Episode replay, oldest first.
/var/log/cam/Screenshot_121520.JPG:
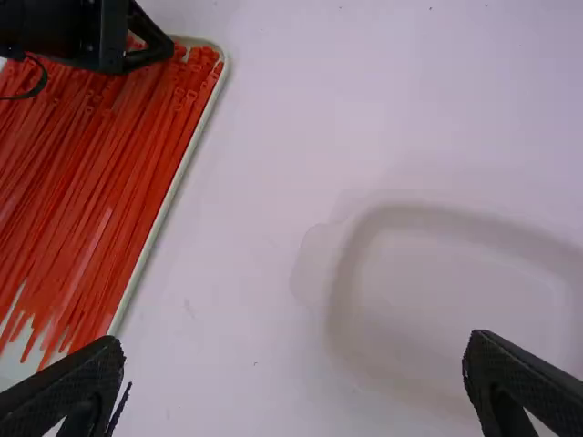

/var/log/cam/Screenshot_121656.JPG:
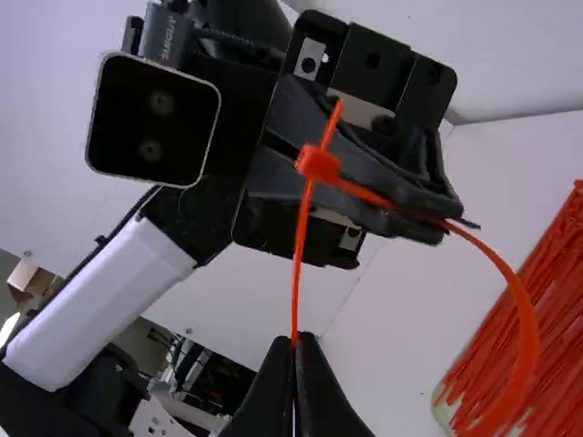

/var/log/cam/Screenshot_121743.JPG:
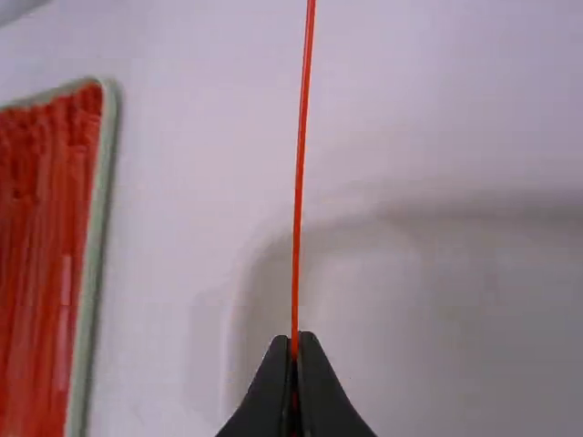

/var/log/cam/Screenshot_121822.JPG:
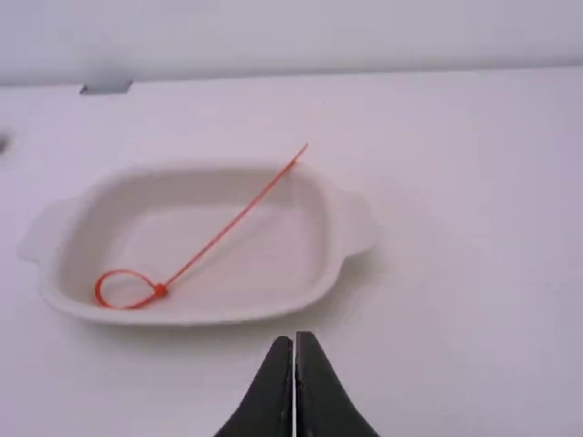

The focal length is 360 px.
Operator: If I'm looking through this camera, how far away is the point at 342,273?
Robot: around 268 mm
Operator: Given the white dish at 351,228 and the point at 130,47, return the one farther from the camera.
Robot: the point at 130,47
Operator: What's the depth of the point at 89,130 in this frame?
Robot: around 414 mm
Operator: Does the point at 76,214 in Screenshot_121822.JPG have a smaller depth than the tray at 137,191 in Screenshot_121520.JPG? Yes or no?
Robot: yes
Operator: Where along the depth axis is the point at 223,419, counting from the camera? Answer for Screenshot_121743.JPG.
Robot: around 208 mm
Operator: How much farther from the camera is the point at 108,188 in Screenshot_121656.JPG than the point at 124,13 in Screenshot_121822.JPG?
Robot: 325 mm
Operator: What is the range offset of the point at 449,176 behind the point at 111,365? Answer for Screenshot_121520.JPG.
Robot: around 213 mm
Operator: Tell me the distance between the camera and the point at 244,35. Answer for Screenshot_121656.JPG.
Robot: around 194 mm
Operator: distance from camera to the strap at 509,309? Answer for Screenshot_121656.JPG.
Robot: around 461 mm
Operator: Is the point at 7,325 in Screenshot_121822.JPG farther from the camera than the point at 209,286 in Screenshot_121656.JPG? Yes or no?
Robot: no
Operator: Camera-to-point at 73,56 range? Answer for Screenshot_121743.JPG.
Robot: around 346 mm
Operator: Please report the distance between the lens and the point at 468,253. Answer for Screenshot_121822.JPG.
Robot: around 279 mm
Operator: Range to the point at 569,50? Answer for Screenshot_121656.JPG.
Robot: around 487 mm
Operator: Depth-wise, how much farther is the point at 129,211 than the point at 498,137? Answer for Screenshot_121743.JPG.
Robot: around 114 mm
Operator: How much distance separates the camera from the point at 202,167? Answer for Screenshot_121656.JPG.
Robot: around 142 mm
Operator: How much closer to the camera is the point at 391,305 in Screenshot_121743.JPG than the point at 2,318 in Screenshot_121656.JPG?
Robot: 2608 mm
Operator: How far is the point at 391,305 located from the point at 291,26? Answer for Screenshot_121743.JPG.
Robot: around 178 mm
